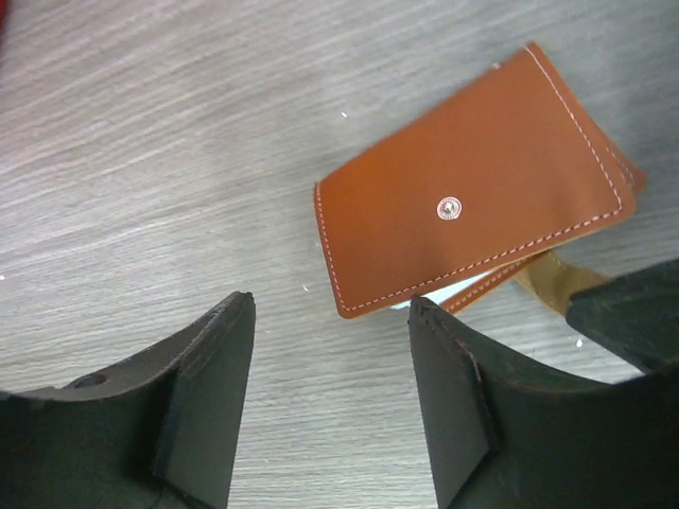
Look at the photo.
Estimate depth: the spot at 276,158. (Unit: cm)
About 20.4 centimetres
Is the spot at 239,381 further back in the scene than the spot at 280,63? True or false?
False
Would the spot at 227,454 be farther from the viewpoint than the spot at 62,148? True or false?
False
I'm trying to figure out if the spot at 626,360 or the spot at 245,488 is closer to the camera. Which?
The spot at 626,360
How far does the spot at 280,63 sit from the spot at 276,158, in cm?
About 4.5 centimetres
